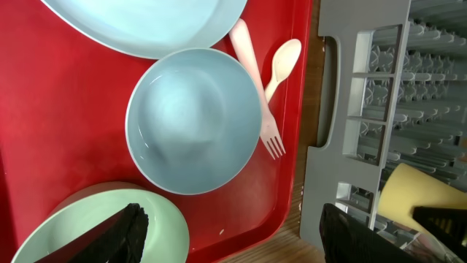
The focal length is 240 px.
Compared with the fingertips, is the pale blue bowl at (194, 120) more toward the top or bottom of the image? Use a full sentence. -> The pale blue bowl at (194, 120) is nearer the top of the image than the fingertips.
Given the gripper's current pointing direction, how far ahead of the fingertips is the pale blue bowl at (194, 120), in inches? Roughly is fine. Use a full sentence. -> Depth-wise, along the approach, the pale blue bowl at (194, 120) lies in front of the fingers by 6 in.
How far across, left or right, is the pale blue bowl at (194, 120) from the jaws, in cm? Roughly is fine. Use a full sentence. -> Relative to the jaws, the side-to-side position of the pale blue bowl at (194, 120) is 4 cm left.
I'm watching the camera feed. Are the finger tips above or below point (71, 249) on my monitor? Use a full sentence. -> In the picture, the finger tips are above point (71, 249).
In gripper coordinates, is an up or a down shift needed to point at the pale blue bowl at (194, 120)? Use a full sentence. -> To aim directly at the pale blue bowl at (194, 120), the end effector must shift, in its own frame, down.
